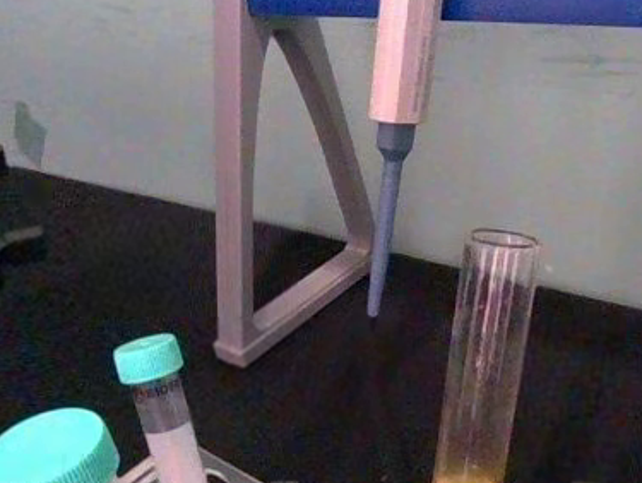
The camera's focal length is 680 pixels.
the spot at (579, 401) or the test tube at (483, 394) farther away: spot at (579, 401)
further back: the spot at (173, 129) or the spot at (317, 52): spot at (173, 129)
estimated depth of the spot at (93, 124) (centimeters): 74.9
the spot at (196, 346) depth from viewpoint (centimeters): 46.4
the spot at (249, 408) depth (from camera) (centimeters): 39.7
